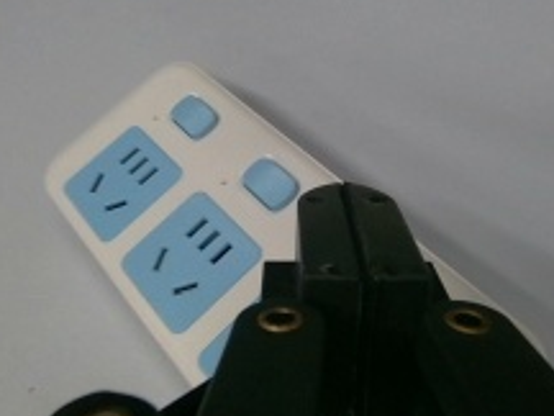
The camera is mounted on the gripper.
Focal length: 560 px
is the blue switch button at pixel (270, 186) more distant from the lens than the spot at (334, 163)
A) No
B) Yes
A
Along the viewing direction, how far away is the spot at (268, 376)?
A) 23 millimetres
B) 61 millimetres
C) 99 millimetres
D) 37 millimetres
B
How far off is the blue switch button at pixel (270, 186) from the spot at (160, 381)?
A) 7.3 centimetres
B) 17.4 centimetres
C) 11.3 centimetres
A
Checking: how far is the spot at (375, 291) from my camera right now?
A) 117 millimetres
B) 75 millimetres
B
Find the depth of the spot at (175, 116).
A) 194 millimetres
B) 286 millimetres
A
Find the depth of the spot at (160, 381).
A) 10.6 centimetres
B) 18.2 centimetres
B
